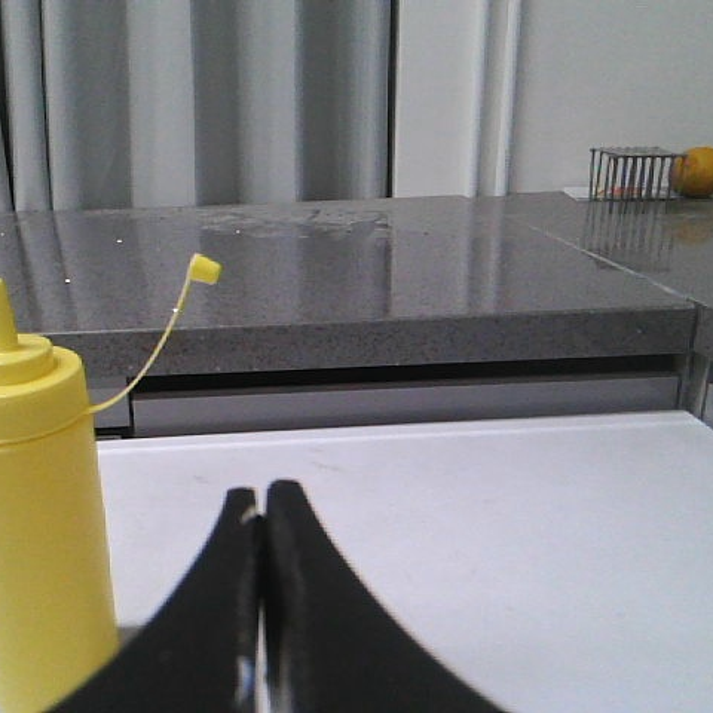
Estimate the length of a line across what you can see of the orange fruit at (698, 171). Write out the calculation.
Real size ≈ 6.6 cm
Endpoints: (698, 147), (698, 196)
Size in the image = 196 - 147 = 49 px
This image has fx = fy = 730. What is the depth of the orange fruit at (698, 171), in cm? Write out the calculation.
Depth = focal length * real size / size in the image = 730 * 6.6 / 49 = 98.3 cm
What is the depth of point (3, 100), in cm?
111.8
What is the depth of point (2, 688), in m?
0.34
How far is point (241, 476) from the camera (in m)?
0.54
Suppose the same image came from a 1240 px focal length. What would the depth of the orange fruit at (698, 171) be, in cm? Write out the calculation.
Depth = focal length * real size / size in the image = 1240 * 6.6 / 49 = 167.0 cm
